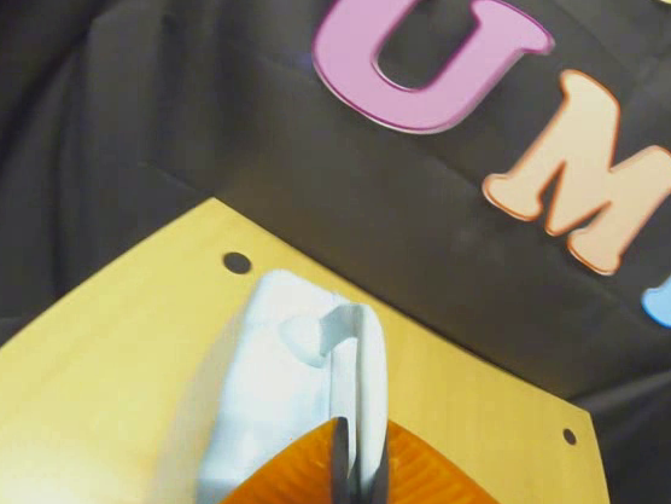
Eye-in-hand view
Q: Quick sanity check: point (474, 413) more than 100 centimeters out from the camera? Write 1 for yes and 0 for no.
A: 0
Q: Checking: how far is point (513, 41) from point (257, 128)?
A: About 44.6 centimeters
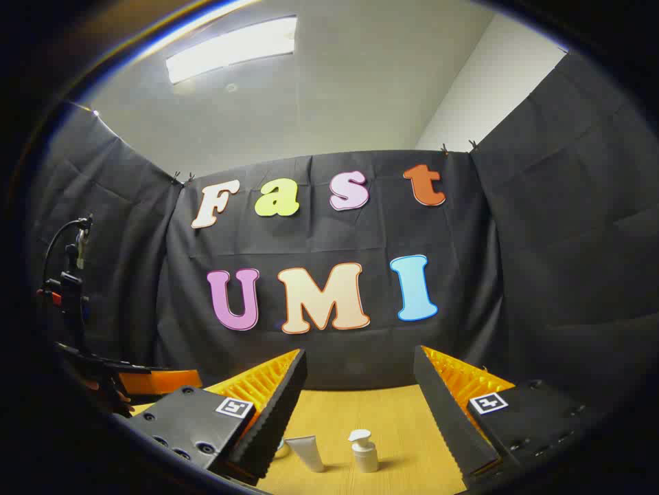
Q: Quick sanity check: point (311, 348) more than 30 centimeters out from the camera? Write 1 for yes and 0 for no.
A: 1
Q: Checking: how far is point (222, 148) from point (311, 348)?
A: About 289.4 centimeters
